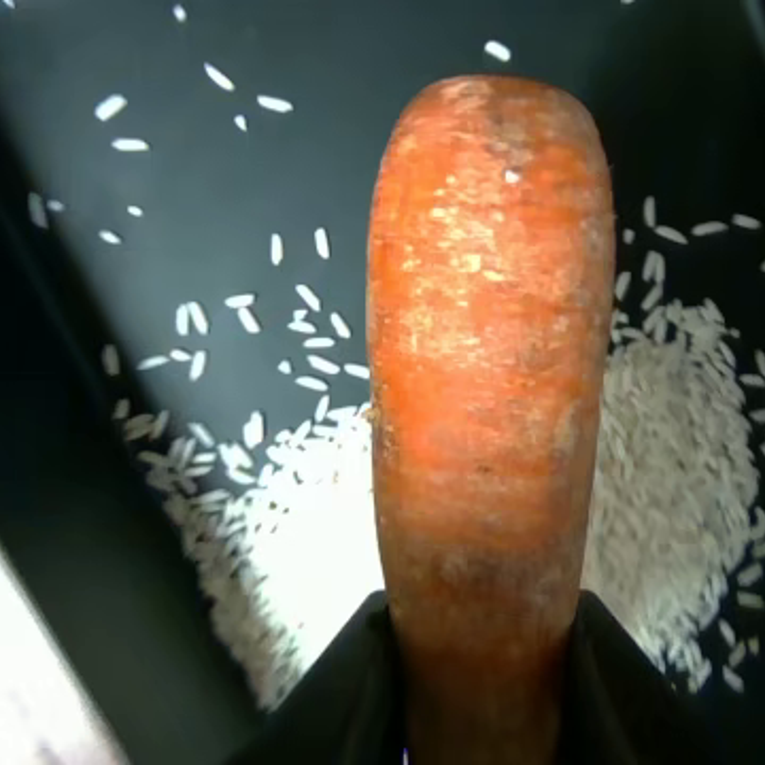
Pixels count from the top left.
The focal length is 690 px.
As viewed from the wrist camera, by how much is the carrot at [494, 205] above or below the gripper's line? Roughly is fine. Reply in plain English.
Roughly 59 mm up.
